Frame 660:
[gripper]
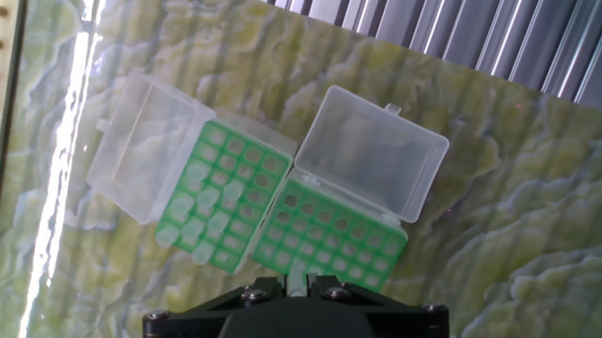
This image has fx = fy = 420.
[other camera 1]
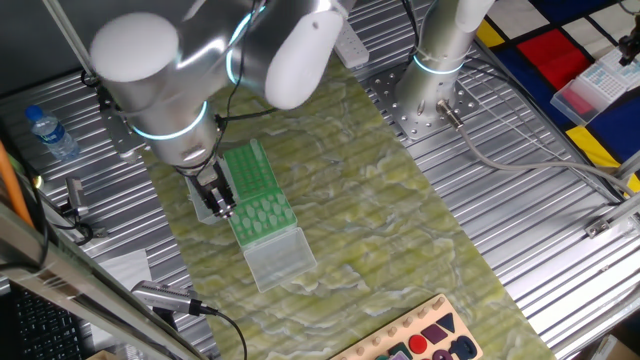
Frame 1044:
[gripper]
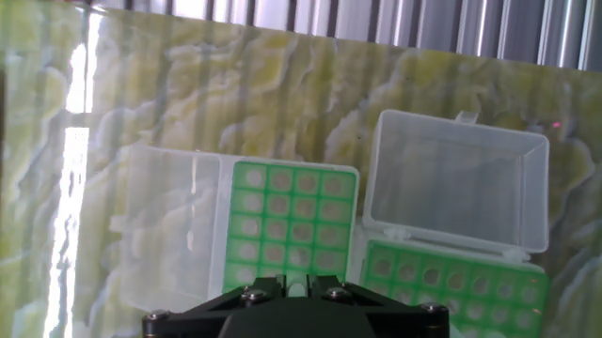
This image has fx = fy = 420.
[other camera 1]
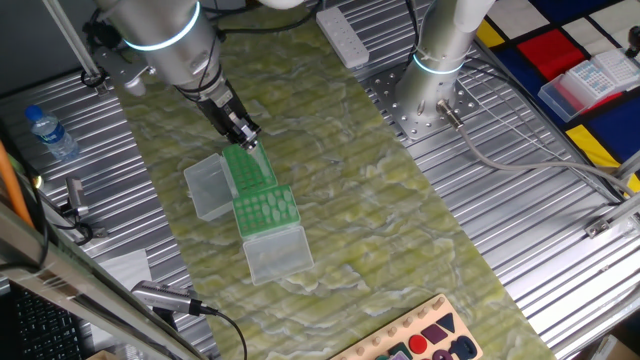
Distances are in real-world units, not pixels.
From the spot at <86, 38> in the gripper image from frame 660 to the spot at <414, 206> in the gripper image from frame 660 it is 41.8cm.
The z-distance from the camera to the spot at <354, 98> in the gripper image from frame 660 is 40.8cm.
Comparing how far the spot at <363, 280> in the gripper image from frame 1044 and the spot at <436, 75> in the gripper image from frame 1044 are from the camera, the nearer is the spot at <363, 280> in the gripper image from frame 1044.
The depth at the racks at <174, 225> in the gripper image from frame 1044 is 42.0cm.
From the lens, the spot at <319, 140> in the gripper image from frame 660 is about 50.5cm away.
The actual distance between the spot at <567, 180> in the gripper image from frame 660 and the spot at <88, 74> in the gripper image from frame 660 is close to 57.9cm.
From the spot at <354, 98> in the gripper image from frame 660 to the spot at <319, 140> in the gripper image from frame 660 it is 10.7cm.
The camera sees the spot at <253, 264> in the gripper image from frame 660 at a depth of 54.2cm.
